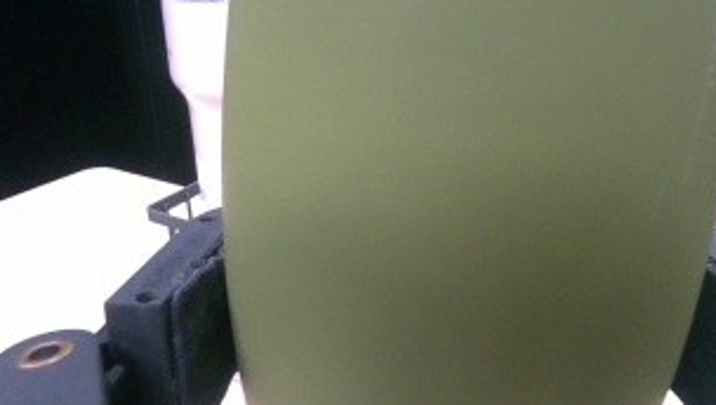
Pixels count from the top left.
### The spot at pixel (149, 55) vs the spot at pixel (248, 328), which is nearer the lens? Answer in a sentence.
It looks like the spot at pixel (248, 328) is nearer.

### Is the green bottle at (484, 184) at less than 10 cm from the camera?
Yep.

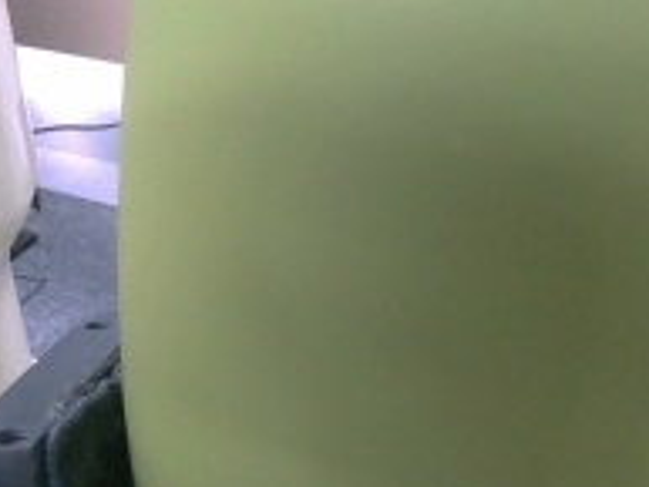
### The green bottle at (492, 293) vs the spot at pixel (11, 8), which is nearer the lens? Answer in a sentence.
It looks like the green bottle at (492, 293) is nearer.

### Is the spot at pixel (395, 280) at less than 10 cm from the camera?
Yep.

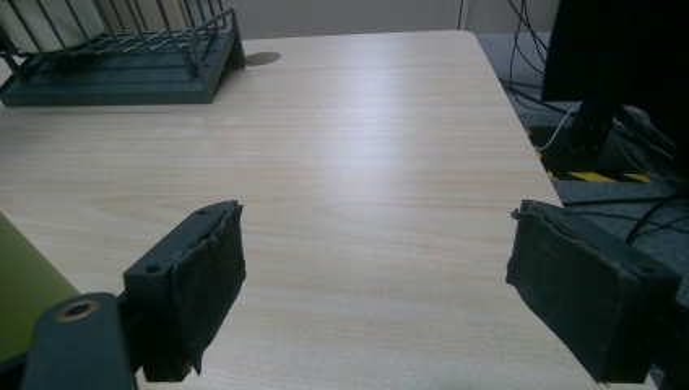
### The spot at pixel (207, 164) vs the basket at (122, 69), which is nearer the lens? Answer in a sentence.
It looks like the spot at pixel (207, 164) is nearer.

### Is the spot at pixel (668, 324) at less than 3 cm from the camera?
Nope.

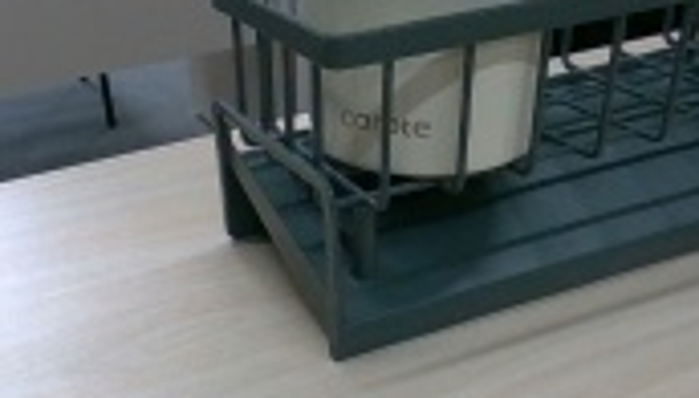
### The basket at (648, 188) vs the spot at pixel (75, 2), which is nearer the lens? Answer in a sentence.
It looks like the basket at (648, 188) is nearer.

### Is the spot at pixel (363, 375) at less than 39 cm from the camera?
Yep.

